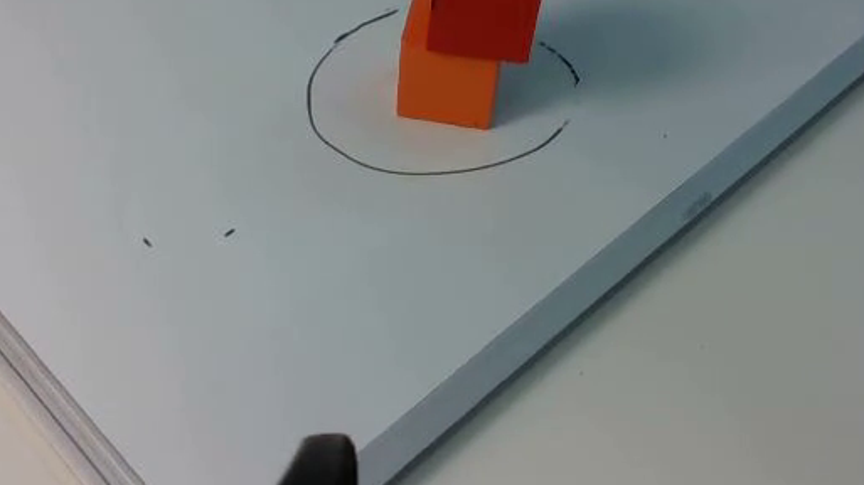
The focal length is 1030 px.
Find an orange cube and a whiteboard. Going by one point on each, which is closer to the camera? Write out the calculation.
Orange cube: at (447, 90), depth ≈ 52.1 cm
Whiteboard: at (234, 292), depth ≈ 46.6 cm
Depths: 46.6 < 52.1
Closer: whiteboard
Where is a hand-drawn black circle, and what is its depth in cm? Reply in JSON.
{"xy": [309, 91], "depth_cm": 55.0}
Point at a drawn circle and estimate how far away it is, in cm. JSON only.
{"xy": [354, 120], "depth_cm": 53.6}
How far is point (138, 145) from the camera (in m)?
0.522
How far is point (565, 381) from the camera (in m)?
0.448
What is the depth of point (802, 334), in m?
0.470
